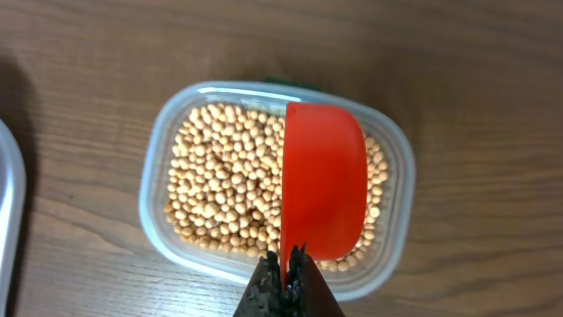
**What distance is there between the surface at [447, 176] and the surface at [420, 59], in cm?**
Straight line: 9.4 centimeters.

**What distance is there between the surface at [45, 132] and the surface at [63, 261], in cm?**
Straight line: 11.4 centimeters.

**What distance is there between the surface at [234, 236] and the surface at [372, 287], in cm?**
Straight line: 8.8 centimeters.

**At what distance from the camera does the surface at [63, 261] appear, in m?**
Approximately 0.279 meters.

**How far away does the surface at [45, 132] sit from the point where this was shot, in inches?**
11.3 inches or so.

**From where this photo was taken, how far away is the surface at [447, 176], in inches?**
Roughly 10.2 inches from the viewpoint.

